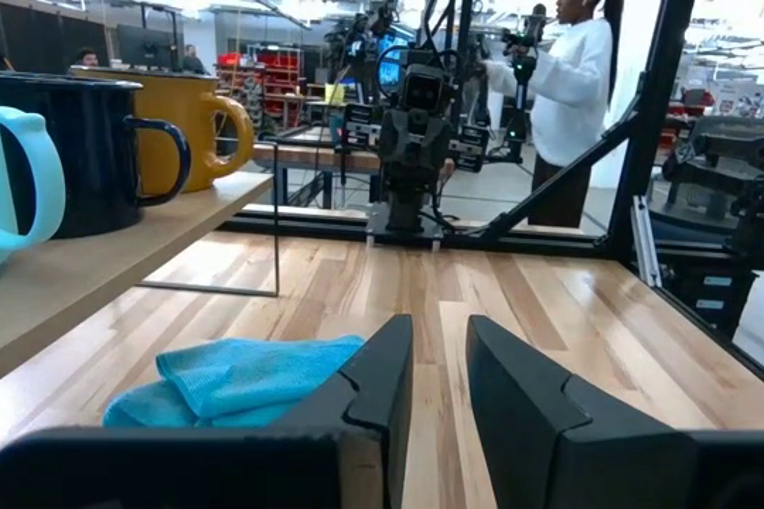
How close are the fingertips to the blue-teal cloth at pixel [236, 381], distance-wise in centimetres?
25.8cm

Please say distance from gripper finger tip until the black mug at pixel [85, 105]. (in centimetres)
26.0cm

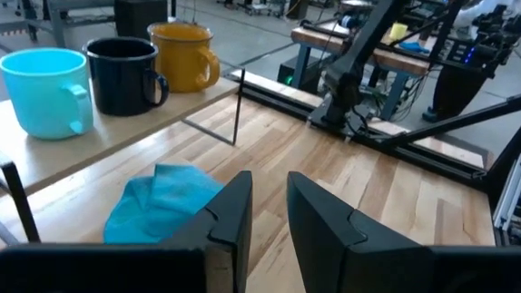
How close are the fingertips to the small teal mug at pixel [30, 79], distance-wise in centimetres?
31.5cm

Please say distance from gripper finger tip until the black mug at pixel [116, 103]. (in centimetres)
36.4cm

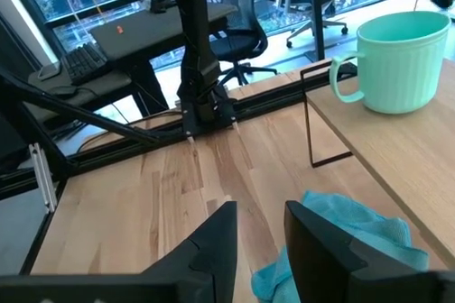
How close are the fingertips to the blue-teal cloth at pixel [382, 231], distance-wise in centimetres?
31.9cm

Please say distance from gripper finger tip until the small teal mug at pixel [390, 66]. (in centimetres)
27.1cm

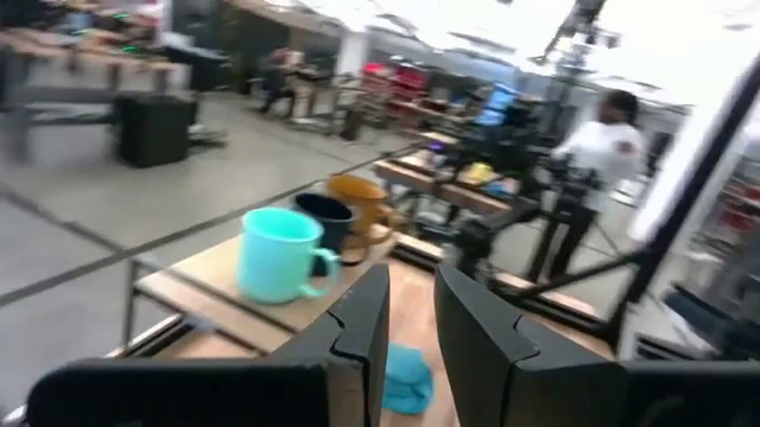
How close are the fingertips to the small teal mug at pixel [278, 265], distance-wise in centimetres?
32.9cm

